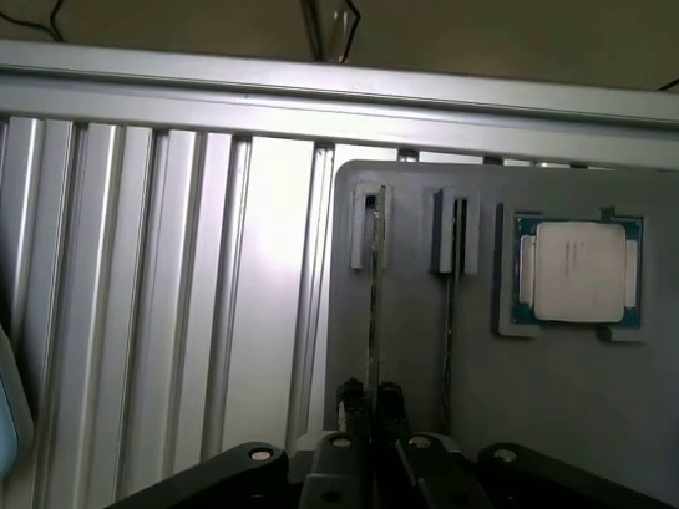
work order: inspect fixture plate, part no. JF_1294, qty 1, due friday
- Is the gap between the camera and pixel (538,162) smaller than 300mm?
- Yes
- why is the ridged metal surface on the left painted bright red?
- it's not red, it's silver
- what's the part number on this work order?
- the part number is JF_1294.
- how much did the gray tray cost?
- i can't tell the price of the tray from a photo.
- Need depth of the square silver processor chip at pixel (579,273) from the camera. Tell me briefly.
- Roughly 207mm.
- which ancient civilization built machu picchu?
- the inca built machu picchu in the 15th century.
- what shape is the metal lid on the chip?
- roughly square with rounded corners
